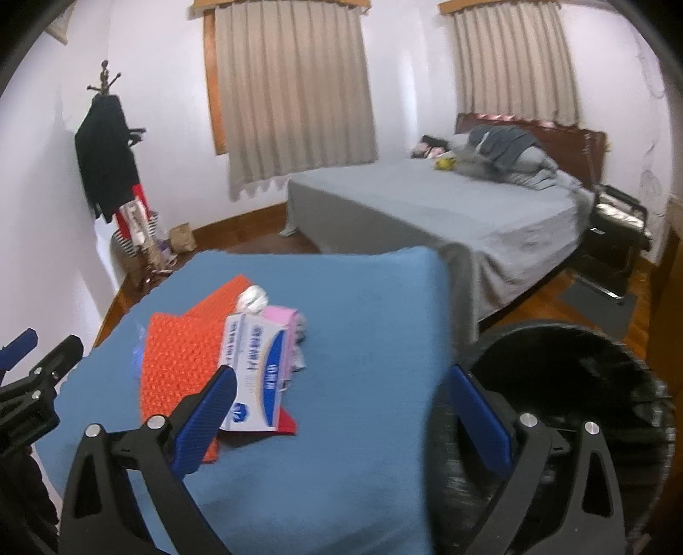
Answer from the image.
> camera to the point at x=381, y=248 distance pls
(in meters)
1.056 m or so.
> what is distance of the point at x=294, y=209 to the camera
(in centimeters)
Around 203.1 cm.
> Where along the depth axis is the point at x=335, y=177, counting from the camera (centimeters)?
It's roughly 160.1 cm from the lens.
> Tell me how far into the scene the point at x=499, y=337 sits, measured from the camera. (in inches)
The camera is 10.6 in from the point at x=499, y=337.
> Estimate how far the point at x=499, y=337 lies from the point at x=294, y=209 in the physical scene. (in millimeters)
Estimated: 1986 mm.
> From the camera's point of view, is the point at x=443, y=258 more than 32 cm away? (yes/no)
Yes.
